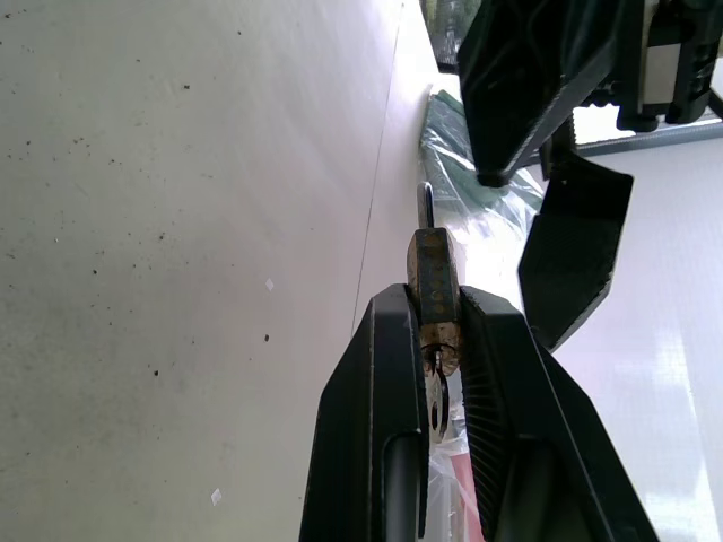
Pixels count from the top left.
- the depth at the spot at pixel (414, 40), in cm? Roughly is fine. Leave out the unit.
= 58
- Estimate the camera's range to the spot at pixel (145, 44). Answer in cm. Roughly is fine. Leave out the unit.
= 18
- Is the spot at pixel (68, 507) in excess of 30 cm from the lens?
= no
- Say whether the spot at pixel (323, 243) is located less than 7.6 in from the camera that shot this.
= no
